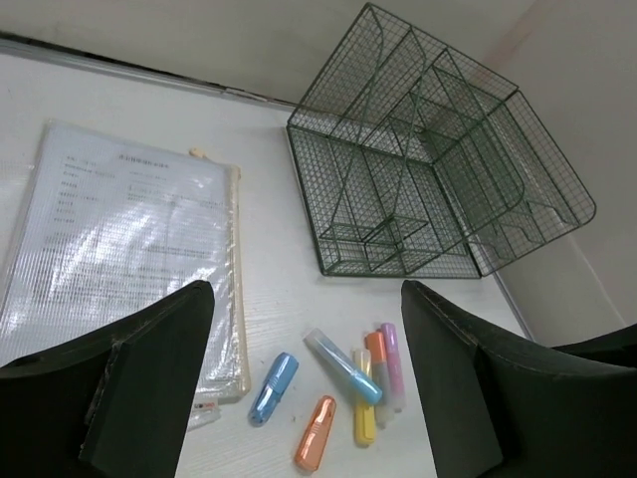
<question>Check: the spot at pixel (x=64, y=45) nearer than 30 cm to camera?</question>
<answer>No.</answer>
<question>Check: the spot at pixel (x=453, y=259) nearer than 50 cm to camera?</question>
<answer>No.</answer>
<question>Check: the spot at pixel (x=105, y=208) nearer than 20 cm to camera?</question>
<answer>No.</answer>
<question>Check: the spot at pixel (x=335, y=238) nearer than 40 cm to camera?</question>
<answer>No.</answer>
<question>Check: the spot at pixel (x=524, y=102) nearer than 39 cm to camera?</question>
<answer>No.</answer>
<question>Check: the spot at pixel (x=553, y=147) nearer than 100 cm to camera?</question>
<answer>Yes.</answer>
